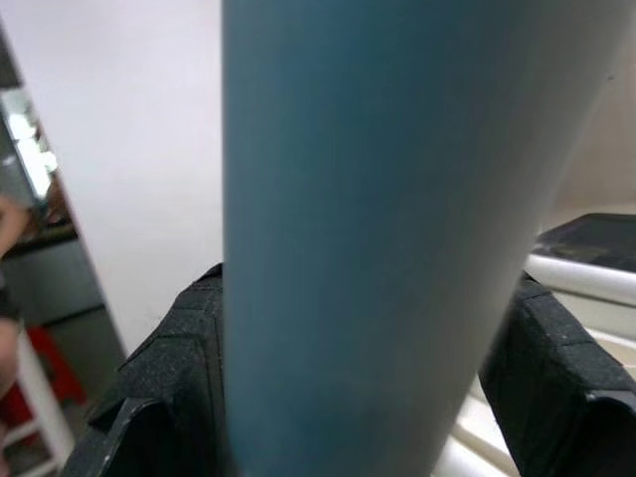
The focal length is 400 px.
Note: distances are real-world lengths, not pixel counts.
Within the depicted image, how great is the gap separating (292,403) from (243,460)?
0.018 m

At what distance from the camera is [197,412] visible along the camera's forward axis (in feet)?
0.203

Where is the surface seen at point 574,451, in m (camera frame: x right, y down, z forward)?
(0.038, 0.032, 0.060)

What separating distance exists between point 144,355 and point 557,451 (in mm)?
66

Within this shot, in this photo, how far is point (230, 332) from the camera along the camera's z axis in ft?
0.217

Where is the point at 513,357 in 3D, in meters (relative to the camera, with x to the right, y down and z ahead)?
(0.034, 0.022, 0.071)

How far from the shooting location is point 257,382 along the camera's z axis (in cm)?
6.4

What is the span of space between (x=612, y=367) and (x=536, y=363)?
0.010 m

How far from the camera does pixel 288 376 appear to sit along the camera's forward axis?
0.060 meters

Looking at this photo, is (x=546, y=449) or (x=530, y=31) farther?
(x=546, y=449)

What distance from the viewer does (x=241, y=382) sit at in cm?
6.6

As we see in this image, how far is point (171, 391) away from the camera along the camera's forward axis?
57 millimetres

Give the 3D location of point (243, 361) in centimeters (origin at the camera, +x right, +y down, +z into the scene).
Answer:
(-1.3, 2.1, 6.5)

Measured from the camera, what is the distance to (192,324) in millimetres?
68

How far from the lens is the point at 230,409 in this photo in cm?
6.8

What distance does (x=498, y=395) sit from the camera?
76mm
